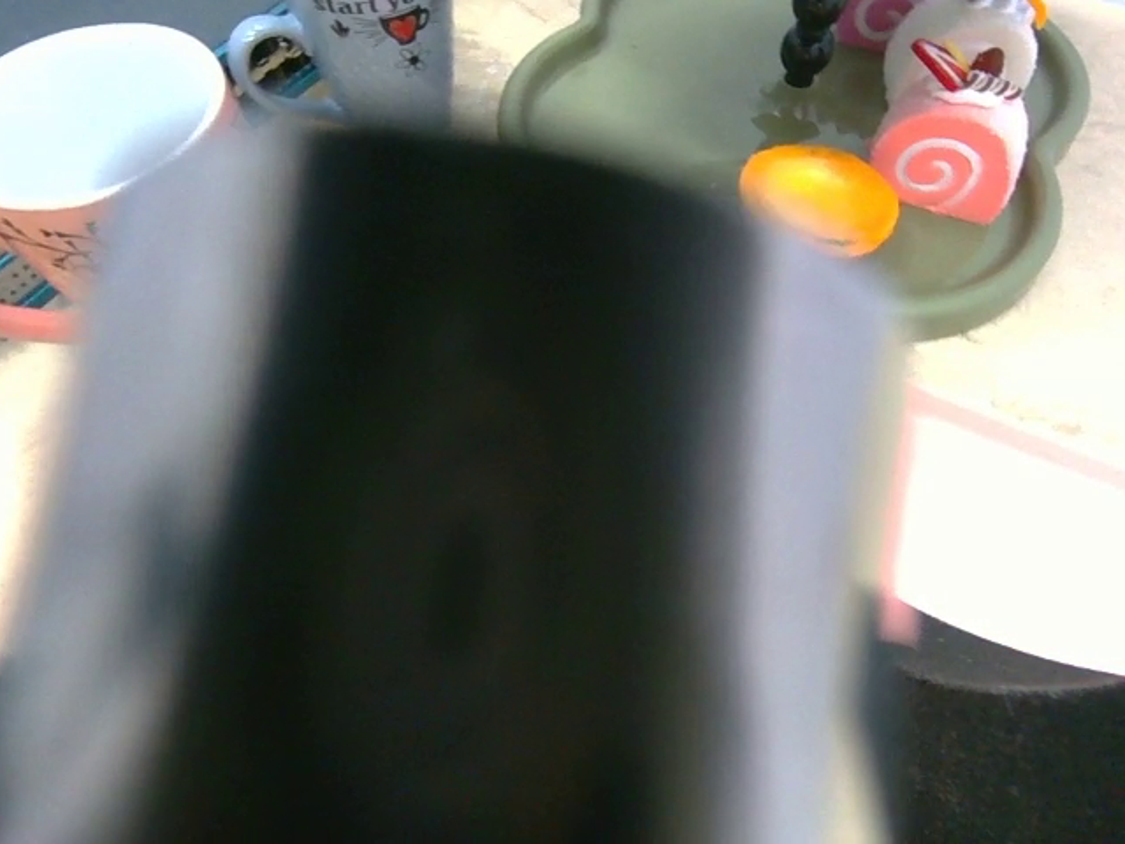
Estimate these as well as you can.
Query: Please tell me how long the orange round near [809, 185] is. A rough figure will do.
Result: My estimate is 0.06 metres.
